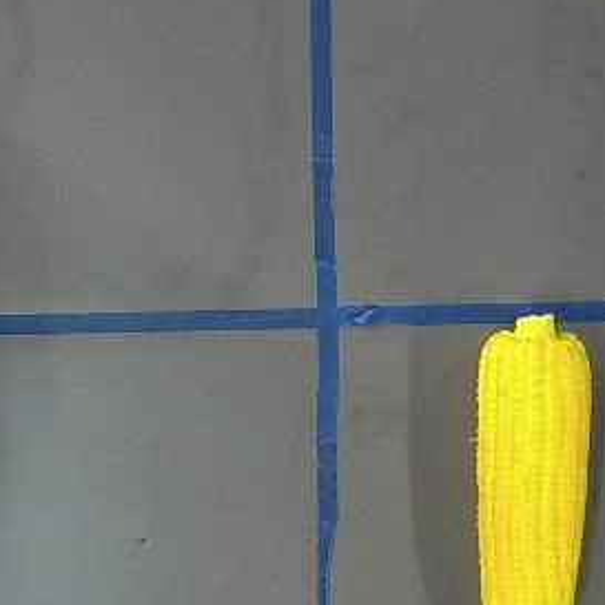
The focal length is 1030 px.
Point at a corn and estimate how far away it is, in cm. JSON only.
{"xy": [532, 375], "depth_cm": 45.9}
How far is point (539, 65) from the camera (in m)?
0.490
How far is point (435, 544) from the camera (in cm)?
50.8
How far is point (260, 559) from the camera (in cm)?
51.0
